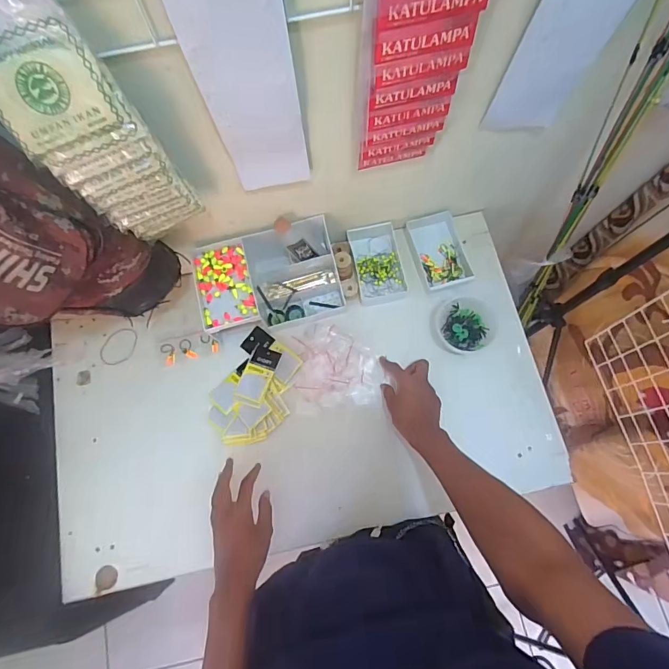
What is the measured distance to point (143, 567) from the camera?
2.232 ft

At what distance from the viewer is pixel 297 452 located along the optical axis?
0.68m

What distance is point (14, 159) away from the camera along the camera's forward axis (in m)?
0.39

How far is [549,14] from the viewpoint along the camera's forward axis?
0.43 m

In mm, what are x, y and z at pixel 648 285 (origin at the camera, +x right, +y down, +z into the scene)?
(657, -103, 888)

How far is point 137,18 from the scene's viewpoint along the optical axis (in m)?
0.35

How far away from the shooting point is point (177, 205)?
0.52 metres

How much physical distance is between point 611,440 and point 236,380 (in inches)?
35.85

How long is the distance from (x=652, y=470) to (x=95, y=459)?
1.06 meters

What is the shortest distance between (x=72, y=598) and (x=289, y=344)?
50.6 centimetres

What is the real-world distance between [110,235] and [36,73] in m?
0.19

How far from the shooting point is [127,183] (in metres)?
0.45

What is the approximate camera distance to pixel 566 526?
1.27 metres

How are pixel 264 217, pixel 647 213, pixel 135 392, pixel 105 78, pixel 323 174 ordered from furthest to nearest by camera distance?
pixel 647 213 → pixel 135 392 → pixel 264 217 → pixel 323 174 → pixel 105 78

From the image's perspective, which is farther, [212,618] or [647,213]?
[647,213]

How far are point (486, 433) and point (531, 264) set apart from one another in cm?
31.7

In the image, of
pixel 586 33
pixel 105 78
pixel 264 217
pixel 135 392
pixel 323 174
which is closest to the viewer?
pixel 105 78

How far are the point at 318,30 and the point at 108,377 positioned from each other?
2.047 feet

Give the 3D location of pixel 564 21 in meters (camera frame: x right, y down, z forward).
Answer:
(0.236, -0.321, 0.435)

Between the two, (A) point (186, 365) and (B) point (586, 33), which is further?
(A) point (186, 365)

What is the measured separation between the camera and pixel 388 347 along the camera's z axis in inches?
29.17

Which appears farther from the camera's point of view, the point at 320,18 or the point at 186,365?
the point at 186,365

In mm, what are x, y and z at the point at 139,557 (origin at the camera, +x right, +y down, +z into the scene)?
(-312, 358, 685)
